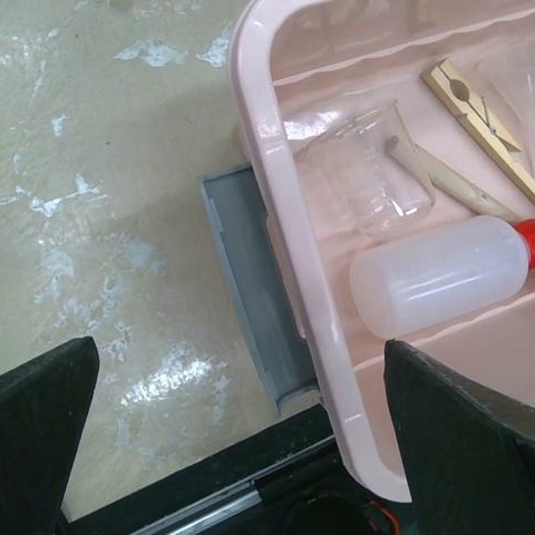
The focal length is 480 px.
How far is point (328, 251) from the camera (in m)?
0.334
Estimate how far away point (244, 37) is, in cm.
16.1
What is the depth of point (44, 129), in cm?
28.3
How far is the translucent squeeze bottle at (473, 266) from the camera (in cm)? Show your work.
Real size ≈ 5.9 cm
Opposite edges: (466, 220), (480, 308)
Size in pixels = sqrt((480 - 466)^2 + (308 - 220)^2) = 89 px
Depth = focal length * real size / size in pixels = 480 * 5.9 / 89 = 31.8 cm
